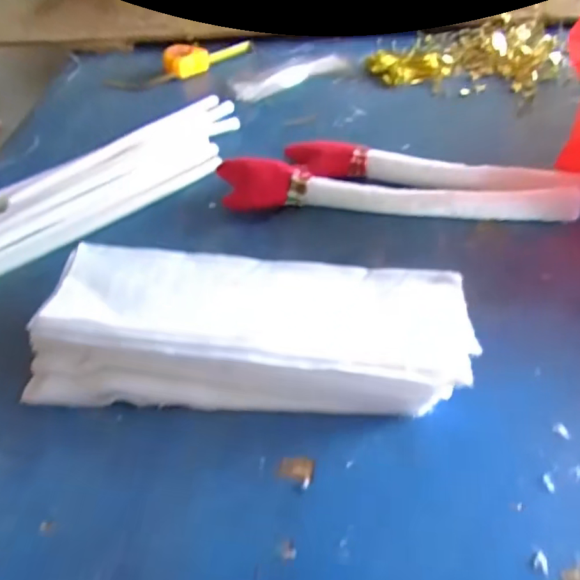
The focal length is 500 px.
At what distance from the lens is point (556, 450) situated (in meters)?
0.38

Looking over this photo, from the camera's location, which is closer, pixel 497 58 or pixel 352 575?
pixel 352 575

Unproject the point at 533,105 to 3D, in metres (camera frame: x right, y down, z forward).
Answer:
(0.340, -0.258, 0.702)

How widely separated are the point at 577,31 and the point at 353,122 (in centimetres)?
32.1

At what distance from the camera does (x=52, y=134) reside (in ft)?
2.44

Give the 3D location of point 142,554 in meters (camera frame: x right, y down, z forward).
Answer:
(-0.103, 0.184, 0.350)

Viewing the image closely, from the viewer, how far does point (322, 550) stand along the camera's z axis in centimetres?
34.1

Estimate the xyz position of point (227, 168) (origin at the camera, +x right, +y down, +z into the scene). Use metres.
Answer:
(-0.074, -0.142, 0.587)

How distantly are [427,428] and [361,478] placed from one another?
0.07m

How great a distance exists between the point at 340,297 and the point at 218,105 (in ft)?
1.41

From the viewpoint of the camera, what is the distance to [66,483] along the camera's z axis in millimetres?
390

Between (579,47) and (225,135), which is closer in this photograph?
(579,47)

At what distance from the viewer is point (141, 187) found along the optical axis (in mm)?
636

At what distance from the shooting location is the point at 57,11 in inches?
37.39

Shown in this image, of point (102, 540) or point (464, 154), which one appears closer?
point (102, 540)

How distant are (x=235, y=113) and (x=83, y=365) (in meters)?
0.45

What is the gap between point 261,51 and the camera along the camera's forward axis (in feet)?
2.79

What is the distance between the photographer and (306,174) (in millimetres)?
574

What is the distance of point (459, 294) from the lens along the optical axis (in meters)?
0.42

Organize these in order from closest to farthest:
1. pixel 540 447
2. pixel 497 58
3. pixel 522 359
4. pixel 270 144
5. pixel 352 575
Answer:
1. pixel 352 575
2. pixel 540 447
3. pixel 522 359
4. pixel 270 144
5. pixel 497 58

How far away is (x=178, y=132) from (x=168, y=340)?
15.57 inches

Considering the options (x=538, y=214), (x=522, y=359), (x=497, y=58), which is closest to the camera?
(x=522, y=359)

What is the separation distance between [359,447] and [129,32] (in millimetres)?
849
